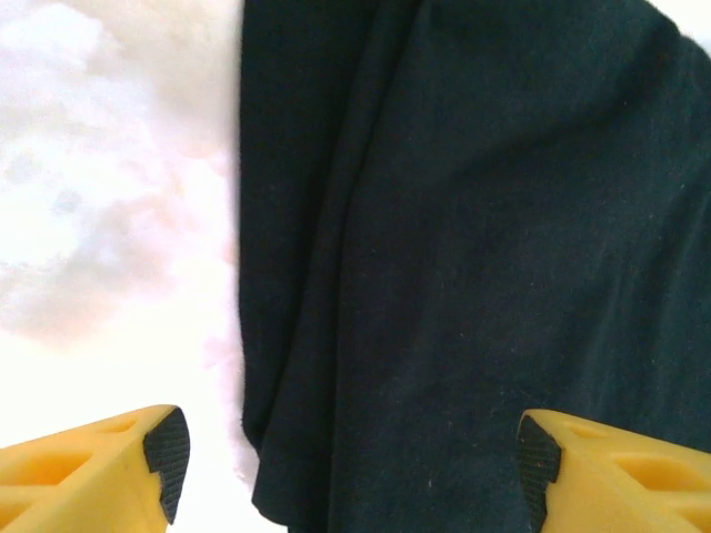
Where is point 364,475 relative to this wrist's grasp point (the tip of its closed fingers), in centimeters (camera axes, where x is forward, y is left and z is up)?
(5.3, -0.5, -3.5)

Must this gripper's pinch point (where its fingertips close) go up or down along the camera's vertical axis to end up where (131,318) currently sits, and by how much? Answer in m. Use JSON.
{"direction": "up", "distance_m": 0.021}

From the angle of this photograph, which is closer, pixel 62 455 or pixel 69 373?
pixel 62 455

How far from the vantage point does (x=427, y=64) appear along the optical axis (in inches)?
5.72

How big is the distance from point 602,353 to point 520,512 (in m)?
0.080

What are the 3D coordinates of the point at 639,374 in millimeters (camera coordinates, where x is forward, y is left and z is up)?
(213, -144, -52)

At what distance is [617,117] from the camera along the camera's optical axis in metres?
0.185

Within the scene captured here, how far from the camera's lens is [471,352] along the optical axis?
166mm

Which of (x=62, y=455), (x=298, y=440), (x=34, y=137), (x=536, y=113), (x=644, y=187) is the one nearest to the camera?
(x=62, y=455)

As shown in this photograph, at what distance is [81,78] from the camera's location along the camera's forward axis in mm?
109

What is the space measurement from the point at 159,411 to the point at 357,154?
93 millimetres

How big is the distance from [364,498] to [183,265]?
0.097 metres

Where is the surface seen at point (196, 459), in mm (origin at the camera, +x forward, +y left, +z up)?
(137, 48, -59)

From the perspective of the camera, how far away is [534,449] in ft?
0.284

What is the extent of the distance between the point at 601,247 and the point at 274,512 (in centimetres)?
16.6

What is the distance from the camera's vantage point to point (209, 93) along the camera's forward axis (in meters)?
0.123

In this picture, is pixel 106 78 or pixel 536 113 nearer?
pixel 106 78

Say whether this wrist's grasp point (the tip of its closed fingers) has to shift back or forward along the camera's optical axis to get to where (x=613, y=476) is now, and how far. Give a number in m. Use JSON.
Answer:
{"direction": "back", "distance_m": 0.030}

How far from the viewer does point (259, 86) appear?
0.124 meters

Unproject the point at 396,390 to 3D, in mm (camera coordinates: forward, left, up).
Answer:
(150, -16, -41)

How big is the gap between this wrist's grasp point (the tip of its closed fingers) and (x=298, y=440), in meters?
0.055

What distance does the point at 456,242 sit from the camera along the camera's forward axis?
0.158 m

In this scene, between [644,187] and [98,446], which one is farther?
[644,187]

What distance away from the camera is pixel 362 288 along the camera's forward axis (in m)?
0.144

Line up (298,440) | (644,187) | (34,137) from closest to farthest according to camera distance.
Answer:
(34,137), (298,440), (644,187)

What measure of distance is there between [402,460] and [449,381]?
0.033 meters

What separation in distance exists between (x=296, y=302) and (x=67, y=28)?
0.094m
